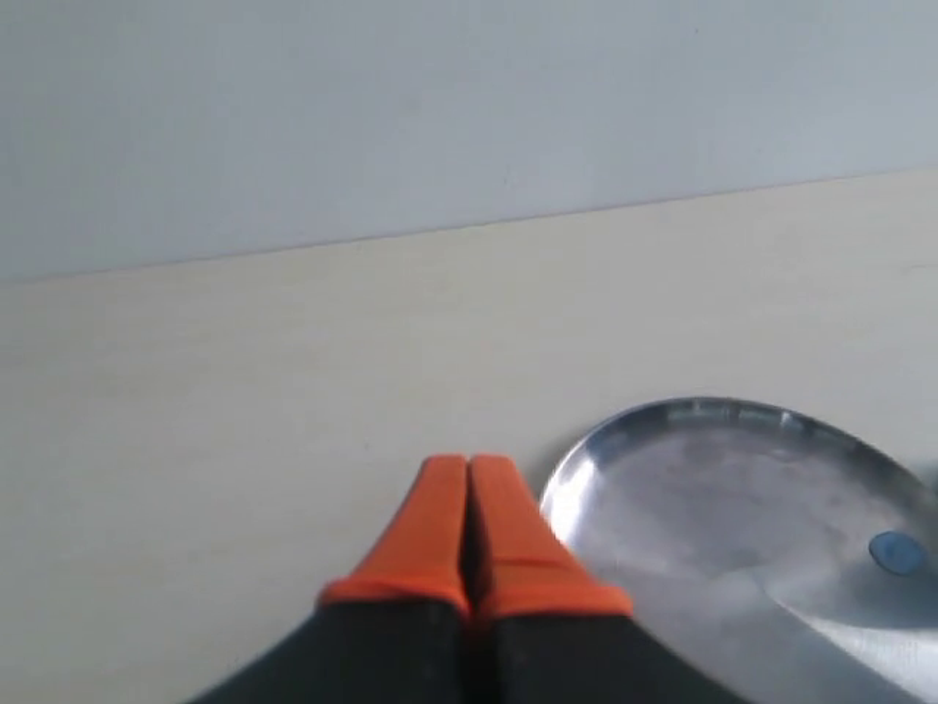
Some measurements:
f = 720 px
Q1. What is the up/down distance the TCP must travel in the tool frame to align with the soap blob?
[A] 200 mm up
[B] 200 mm down
A1. B

Q2. how much do we shift the wrist sideways to center the fingers on the soap blob
[A] 245 mm to the right
[B] 245 mm to the left
A2. A

Q3. Where along the depth axis is the soap blob, counting from the camera?
[A] 1501 mm
[B] 420 mm
[C] 2838 mm
[D] 794 mm
A3. B

